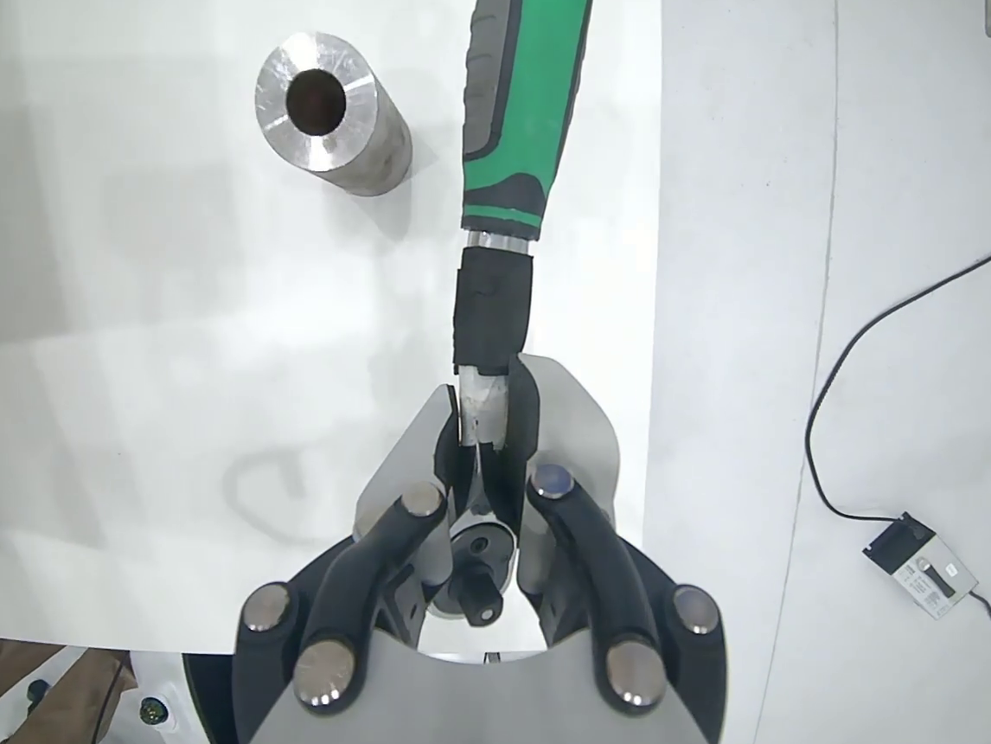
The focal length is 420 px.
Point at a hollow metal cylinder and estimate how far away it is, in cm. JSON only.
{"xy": [325, 112], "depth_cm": 14.2}
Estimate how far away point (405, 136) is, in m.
0.159
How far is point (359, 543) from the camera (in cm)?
7.8
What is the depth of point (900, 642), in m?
0.953
